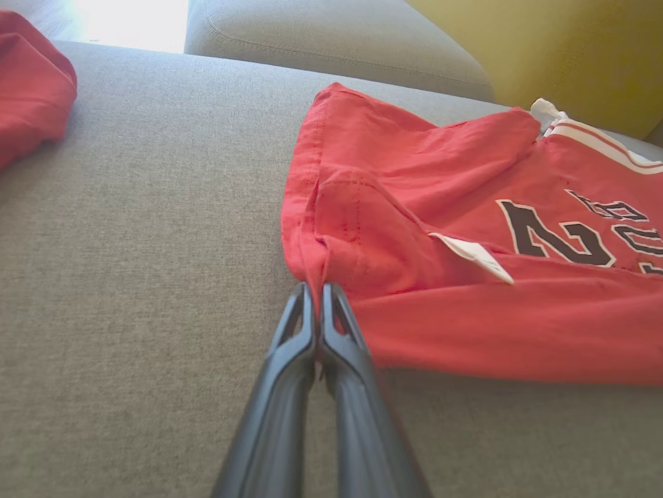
the garment near (496, 312)–point (151, 231) distance: 0.155 m
point-to-point distance the yellow cushion near (565, 48)–point (413, 167): 0.580 m
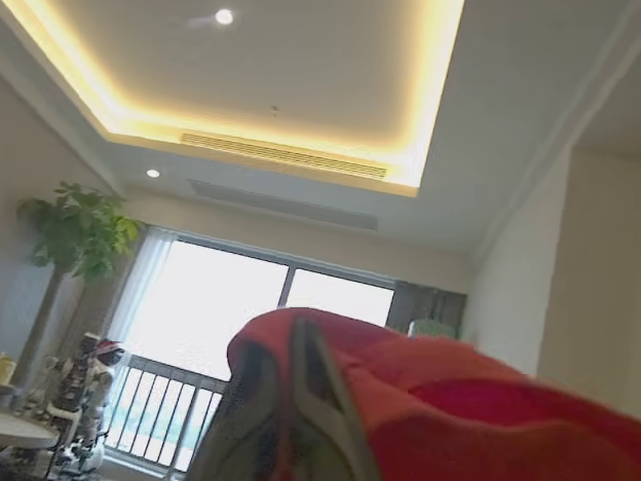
point (369, 38)–point (4, 75) distance: 1.904 m
point-to-point distance point (112, 357)–point (483, 188): 2.249 m
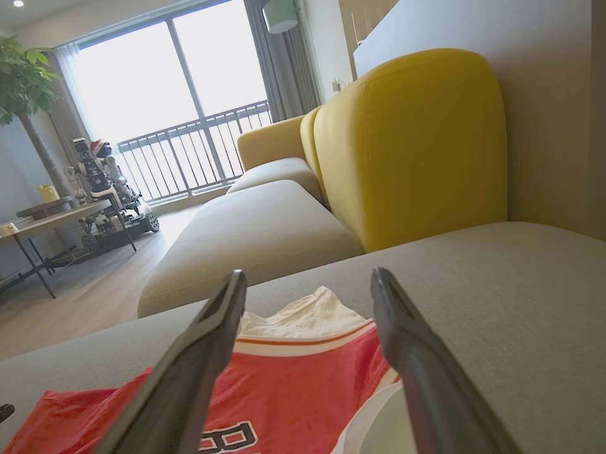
the small table near (52, 220)–point (51, 263) distance: 0.670 m
point-to-point distance point (568, 321)–the leafy indoor tree near (5, 82): 3.405 m
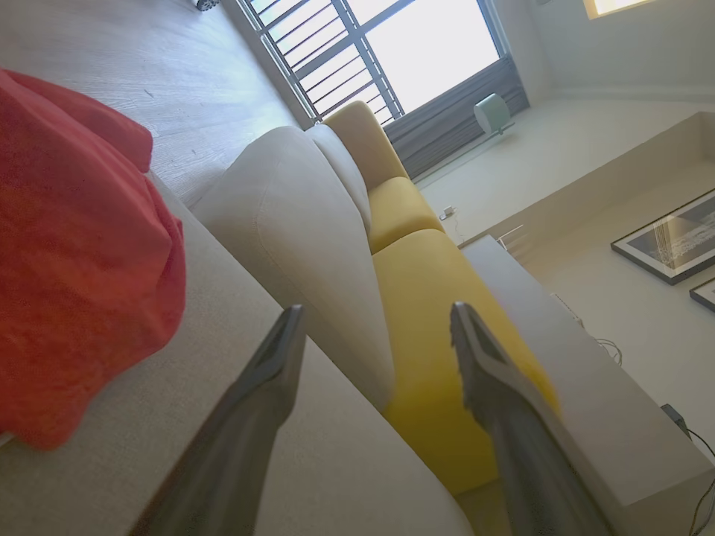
point (86, 363)–the crumpled red garment near (26, 246) distance: 0.070 m
point-to-point distance the grey seat cushion near (316, 476)–point (438, 392): 0.574 m
